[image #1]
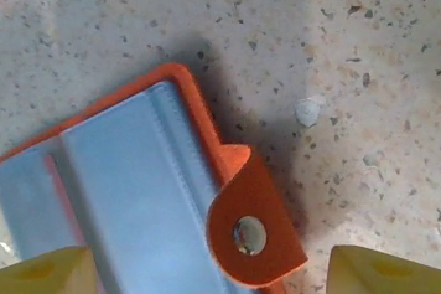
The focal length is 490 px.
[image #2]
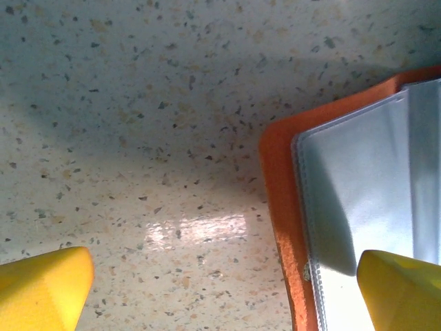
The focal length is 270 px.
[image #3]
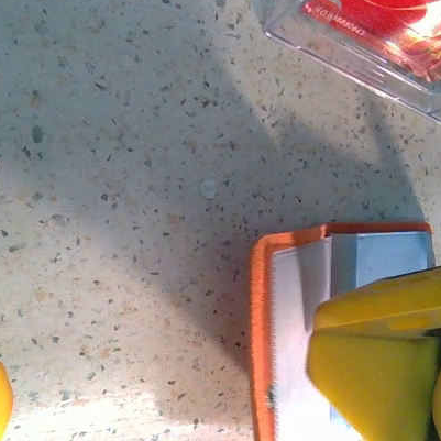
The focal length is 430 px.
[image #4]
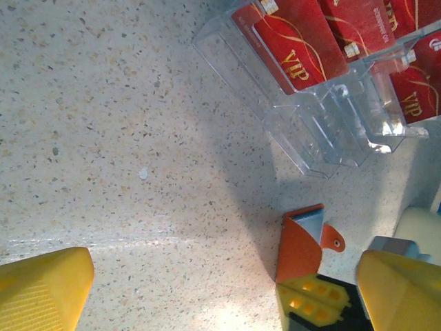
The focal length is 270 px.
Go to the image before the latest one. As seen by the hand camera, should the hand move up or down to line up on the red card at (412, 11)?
Up
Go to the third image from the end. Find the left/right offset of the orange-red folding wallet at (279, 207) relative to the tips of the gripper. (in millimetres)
18mm right
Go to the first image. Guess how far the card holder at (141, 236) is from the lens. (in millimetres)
173mm
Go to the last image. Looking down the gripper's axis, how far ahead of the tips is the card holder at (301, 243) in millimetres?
155mm
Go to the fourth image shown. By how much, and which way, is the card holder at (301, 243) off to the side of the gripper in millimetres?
84mm right
